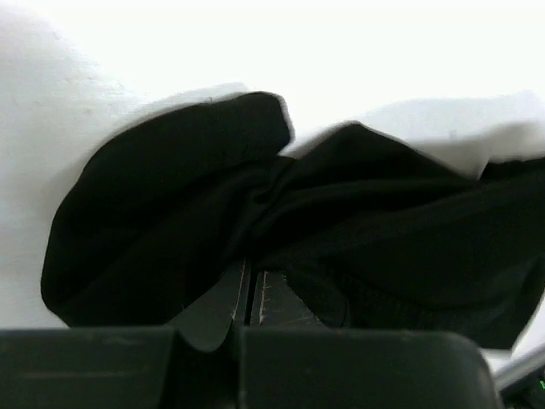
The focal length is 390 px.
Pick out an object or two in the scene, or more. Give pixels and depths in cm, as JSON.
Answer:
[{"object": "clothing", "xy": [161, 226], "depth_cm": 13.8}]

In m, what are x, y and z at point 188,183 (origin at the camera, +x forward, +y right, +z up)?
(0.139, -0.030, 0.007)

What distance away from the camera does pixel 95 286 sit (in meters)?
0.135

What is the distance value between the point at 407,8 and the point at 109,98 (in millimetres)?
118

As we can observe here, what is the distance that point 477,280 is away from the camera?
19.0 centimetres

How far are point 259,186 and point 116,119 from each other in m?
0.056

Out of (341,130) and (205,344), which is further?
(341,130)

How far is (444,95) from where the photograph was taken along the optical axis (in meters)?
0.189

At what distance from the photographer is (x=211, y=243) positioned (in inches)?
5.77

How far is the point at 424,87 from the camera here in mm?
180

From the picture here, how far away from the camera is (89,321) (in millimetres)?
139

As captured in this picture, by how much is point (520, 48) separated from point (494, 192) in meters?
0.080

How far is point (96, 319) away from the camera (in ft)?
0.459

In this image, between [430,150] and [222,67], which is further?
[430,150]

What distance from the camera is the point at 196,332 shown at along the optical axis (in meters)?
0.075

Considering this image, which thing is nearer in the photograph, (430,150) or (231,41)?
(231,41)

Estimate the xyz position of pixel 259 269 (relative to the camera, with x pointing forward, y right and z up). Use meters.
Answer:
(0.123, -0.004, -0.020)

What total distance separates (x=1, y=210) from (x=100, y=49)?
0.184 feet
